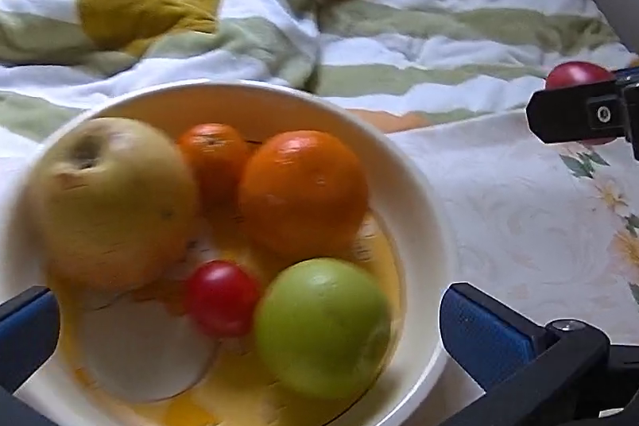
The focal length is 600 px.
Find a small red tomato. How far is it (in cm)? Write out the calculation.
Location: (224, 295)
Endpoints: (223, 261), (223, 337)
Apparent size = 337 - 261 = 76 px
Physical size: about 3.0 cm
Depth = focal length * physical size / apparent size = 600 * 3.0 / 76 = 23.7 cm
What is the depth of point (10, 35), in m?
0.618
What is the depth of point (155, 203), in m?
0.221
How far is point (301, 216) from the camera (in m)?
0.239
